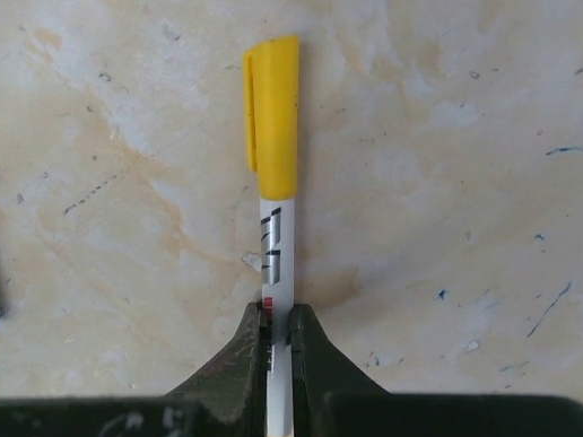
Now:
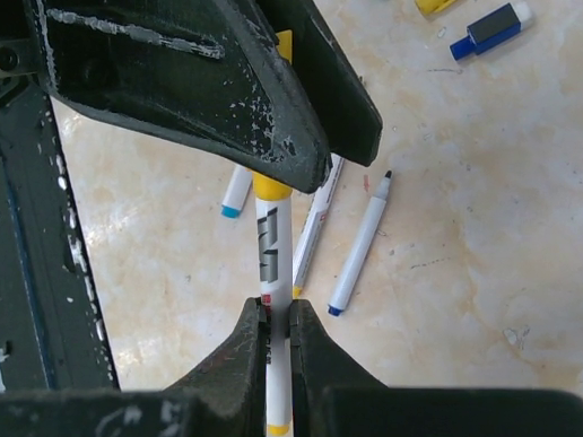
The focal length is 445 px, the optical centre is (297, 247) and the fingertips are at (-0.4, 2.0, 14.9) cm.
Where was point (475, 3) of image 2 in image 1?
out of view
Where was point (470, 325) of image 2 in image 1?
[194, 267]
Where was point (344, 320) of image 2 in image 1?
[10, 326]
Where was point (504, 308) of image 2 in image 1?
[230, 226]
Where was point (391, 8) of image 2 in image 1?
out of view
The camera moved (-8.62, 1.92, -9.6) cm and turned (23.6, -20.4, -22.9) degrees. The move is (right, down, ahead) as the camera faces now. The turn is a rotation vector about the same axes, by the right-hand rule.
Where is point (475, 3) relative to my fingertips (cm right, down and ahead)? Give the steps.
Match in image 1: out of view, so can't triangulate
Estimated depth ≈ 23.7 cm
Right of the camera ≈ 9.6 cm
Down from the camera ≈ -13.2 cm
From the fingertips = (right, down, depth) - fingertips = (9.6, -13.2, 23.7) - (-0.4, 2.0, 14.9) = (10.0, -15.2, 8.8) cm
Between the fingers? no
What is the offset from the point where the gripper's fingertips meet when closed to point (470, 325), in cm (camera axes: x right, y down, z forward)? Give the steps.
Match in image 1: (194, 267)
Lens distortion: small
With the camera's turn undone = (194, 267) rotated by (-23.6, 20.4, 22.9) degrees = (312, 445)
Parallax in x = 312 - 470 = -158 px
Pixels from centre = 312 - 297 = 15 px
Depth = (focal length × move right - pixels from centre × move ahead) / parallax = (445 × (-8.62) - 15 × (-9.6)) / (-158) = (-3835.9 - (-144)) / (-158) = -3691.9 / (-158) = 23.4 cm
Right of the camera = (x - centre x) × depth / focal length = (470 - 297) × 23.4 / 445 = 9.1 cm
Down from the camera = (y - centre y) × depth / focal length = (325 - 247) × 23.4 / 445 = 4.1 cm
From the fingertips = (right, down, depth) - fingertips = (9.1, 4.1, 23.4) - (-0.4, 2.0, 14.9) = (9.5, 2.1, 8.5) cm
Between the fingers? no
